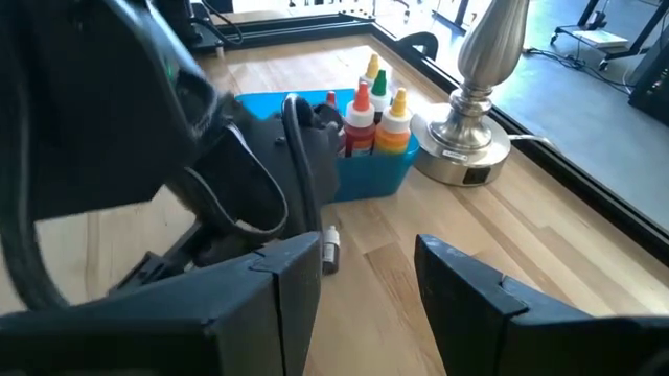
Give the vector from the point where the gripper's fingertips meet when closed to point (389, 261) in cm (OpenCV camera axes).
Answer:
(3.5, 5.1, 21.3)

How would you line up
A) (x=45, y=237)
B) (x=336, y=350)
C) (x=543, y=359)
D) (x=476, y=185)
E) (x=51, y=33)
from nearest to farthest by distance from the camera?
1. (x=543, y=359)
2. (x=51, y=33)
3. (x=336, y=350)
4. (x=45, y=237)
5. (x=476, y=185)

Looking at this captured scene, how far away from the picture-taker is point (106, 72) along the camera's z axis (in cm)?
9.3

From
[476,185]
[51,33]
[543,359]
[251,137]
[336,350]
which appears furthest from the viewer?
[476,185]

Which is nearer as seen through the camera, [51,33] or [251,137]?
[51,33]

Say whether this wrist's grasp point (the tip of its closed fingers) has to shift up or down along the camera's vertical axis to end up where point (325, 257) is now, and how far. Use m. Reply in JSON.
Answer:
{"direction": "down", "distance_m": 0.042}

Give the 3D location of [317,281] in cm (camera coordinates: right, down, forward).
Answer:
(-0.7, 2.6, 9.4)

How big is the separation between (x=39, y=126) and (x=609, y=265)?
1.439ft

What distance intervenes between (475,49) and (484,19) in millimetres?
28

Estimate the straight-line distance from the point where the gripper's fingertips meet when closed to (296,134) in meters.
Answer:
0.084

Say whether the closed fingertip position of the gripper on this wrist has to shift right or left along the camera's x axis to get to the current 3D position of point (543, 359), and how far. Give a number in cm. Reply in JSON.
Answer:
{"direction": "right", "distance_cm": 1.9}

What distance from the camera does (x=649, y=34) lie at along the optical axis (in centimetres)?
256.3

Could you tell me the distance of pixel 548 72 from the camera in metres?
2.534

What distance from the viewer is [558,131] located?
2.001 metres

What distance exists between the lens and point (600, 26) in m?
2.906

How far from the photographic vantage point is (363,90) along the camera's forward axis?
313mm

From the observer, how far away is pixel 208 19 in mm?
610

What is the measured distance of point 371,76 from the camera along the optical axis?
0.365 m

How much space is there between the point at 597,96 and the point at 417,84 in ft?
8.024

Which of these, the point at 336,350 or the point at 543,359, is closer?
the point at 543,359

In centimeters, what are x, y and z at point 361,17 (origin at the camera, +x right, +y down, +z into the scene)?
(4.1, -36.0, 71.0)

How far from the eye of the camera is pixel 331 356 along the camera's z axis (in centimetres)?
25.9

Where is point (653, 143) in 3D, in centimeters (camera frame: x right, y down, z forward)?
(183.4, -26.6, 198.1)

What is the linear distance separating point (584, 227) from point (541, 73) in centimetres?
262.4

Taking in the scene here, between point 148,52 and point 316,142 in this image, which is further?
point 316,142

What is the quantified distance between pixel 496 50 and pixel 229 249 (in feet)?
1.004

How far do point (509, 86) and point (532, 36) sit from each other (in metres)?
1.055
